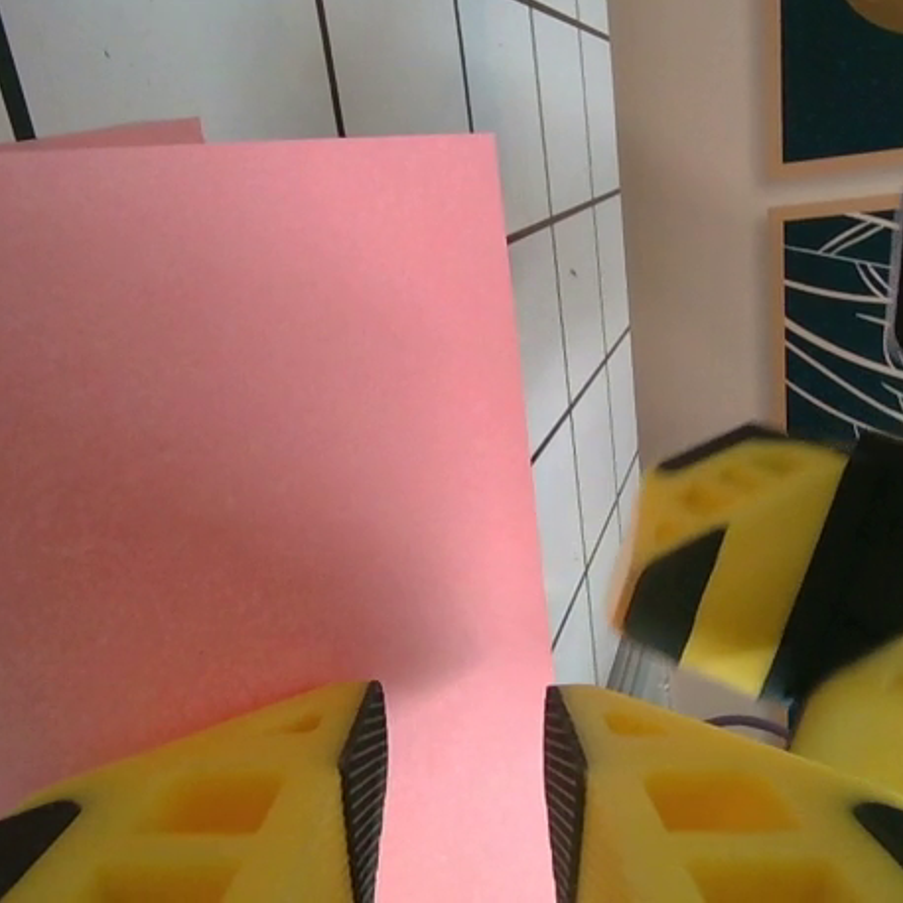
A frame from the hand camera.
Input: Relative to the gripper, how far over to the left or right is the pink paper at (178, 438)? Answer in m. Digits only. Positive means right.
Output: -0.033
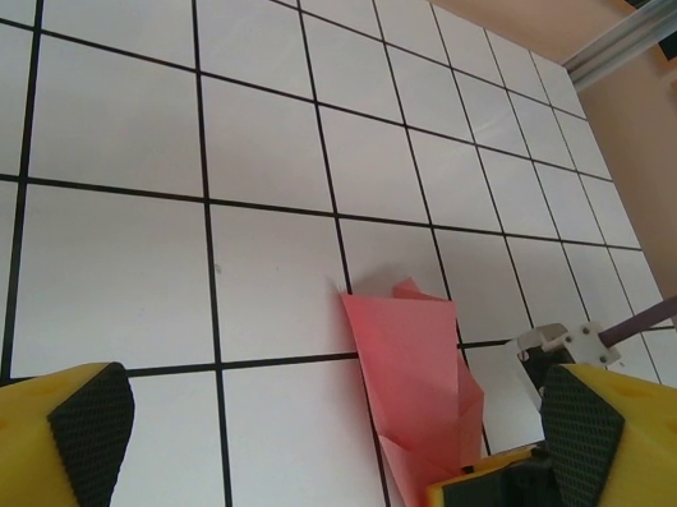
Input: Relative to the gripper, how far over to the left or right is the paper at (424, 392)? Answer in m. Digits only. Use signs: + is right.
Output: 0.055
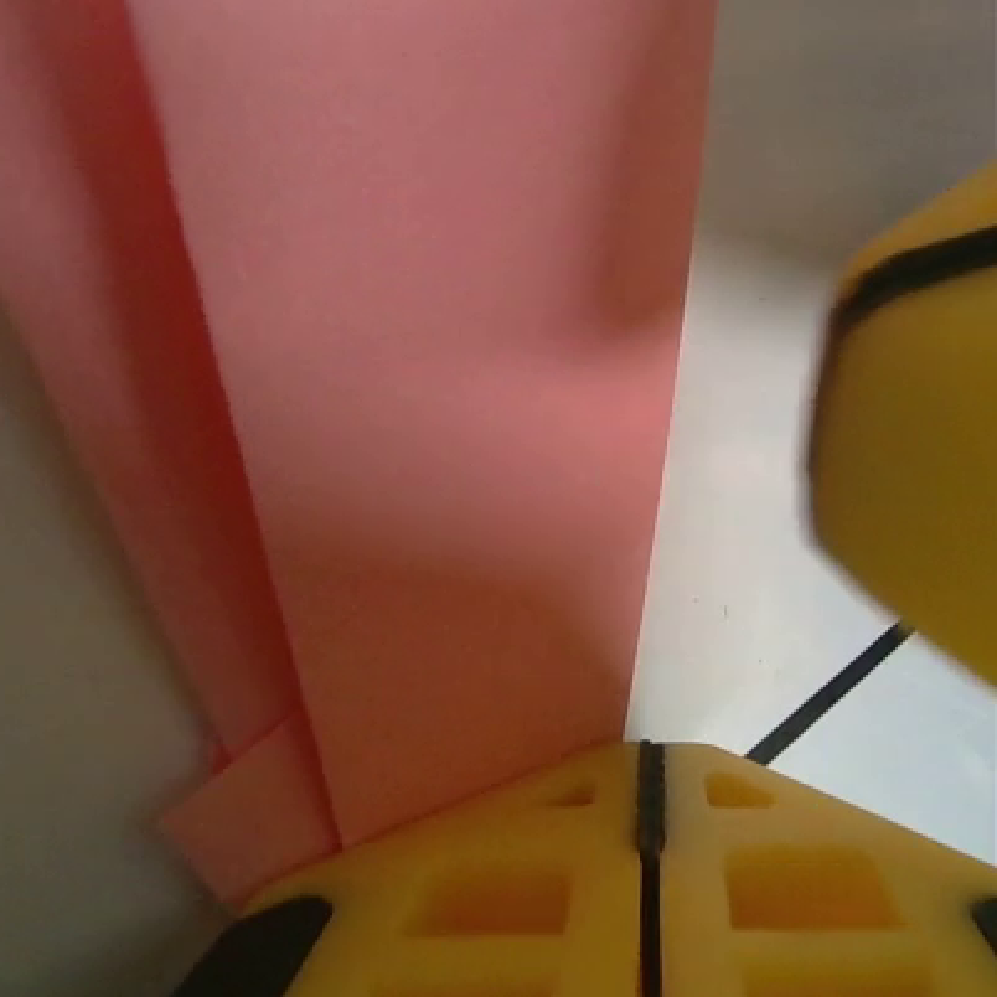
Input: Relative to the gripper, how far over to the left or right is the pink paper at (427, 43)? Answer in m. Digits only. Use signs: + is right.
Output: -0.014
